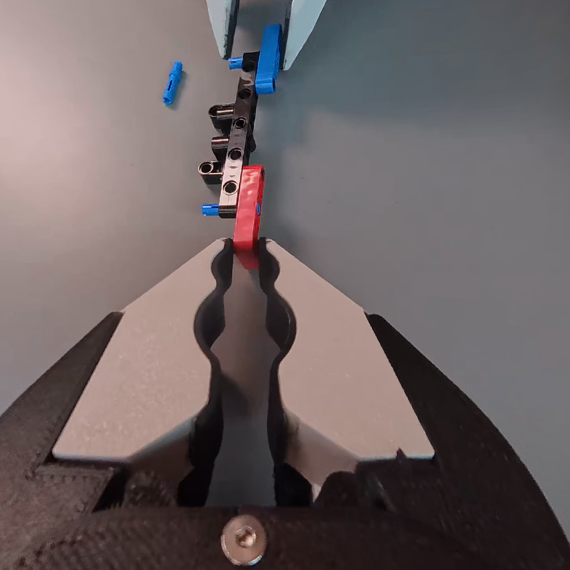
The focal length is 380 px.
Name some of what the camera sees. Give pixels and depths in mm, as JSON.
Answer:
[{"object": "blue liftarm", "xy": [269, 60], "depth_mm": 173}, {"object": "black beam", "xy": [239, 139], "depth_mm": 159}, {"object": "red liftarm", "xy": [248, 213], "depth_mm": 146}]

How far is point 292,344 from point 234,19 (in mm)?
164

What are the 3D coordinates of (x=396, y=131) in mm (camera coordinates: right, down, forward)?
(55, -78, 200)

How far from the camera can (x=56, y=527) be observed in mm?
52

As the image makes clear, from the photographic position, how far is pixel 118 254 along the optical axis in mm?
160

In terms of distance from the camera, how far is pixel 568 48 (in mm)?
234

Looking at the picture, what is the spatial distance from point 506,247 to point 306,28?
137 mm

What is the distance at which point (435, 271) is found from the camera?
0.585ft

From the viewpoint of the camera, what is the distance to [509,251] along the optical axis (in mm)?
187

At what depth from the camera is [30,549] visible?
0.157 feet

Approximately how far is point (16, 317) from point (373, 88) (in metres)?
0.205

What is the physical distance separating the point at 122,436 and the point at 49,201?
0.141 metres

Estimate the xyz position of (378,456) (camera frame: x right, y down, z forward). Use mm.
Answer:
(15, 29, 67)

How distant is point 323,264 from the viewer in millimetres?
172

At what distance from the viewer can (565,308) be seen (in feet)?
0.595
